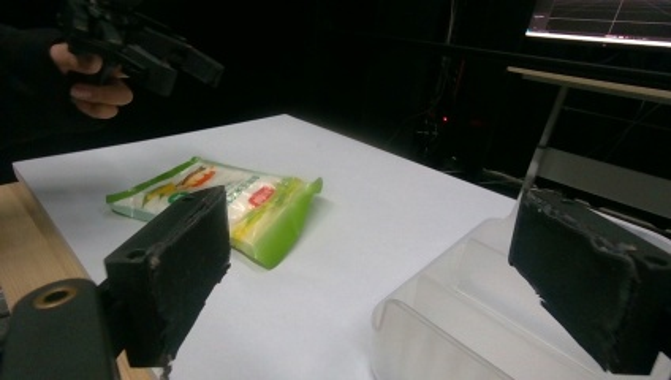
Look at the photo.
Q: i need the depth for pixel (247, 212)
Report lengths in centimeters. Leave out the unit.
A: 37.6
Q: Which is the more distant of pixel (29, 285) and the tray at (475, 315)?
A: pixel (29, 285)
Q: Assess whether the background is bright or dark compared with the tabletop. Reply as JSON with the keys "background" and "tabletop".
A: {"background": "dark", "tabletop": "bright"}
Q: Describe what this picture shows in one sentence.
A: A green and white packaged item lies on a white table beside a translucent plastic container, with dark gripper jaws in the foreground and a hand holding a black device at the upper left.
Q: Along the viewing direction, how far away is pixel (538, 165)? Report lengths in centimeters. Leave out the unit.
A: 163.5
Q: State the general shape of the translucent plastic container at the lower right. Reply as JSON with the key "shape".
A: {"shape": "rectangular with rounded corners"}
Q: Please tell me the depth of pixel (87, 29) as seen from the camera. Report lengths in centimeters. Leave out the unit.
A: 27.0
